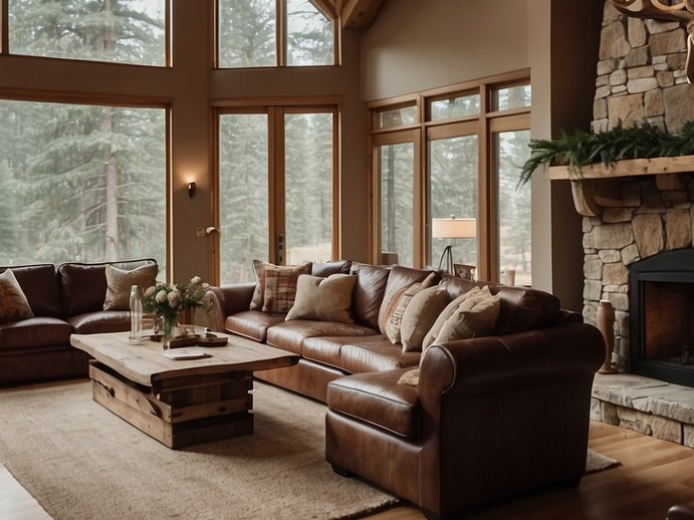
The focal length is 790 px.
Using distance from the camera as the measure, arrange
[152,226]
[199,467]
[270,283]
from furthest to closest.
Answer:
1. [152,226]
2. [270,283]
3. [199,467]

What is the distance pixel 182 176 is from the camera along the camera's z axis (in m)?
7.87

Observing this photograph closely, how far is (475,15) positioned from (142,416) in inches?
171

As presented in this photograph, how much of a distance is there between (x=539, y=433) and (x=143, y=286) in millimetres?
4082

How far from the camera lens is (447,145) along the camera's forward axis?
23.9ft

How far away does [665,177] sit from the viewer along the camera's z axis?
522 centimetres

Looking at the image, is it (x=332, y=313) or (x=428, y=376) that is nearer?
(x=428, y=376)

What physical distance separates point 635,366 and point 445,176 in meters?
2.50

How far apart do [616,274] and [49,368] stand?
14.1ft

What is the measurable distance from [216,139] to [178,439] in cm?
432

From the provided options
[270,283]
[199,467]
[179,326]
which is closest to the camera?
[199,467]

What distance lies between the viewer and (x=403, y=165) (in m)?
7.87

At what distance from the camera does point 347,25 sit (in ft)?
26.3

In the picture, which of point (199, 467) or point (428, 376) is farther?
point (199, 467)

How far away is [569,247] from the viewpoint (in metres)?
6.09

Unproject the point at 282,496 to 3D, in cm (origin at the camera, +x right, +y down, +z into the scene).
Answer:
(-31, 110, 376)

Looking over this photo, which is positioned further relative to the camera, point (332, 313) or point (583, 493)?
point (332, 313)

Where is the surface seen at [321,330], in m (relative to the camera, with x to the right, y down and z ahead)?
(-0.19, 0.50, 5.66)

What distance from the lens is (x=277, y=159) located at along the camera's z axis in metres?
8.16

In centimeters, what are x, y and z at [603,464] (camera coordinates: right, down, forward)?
(134, 107, 435)

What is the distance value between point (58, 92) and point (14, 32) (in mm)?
669

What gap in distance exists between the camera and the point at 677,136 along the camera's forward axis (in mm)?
5034

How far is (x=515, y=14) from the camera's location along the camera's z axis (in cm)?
630
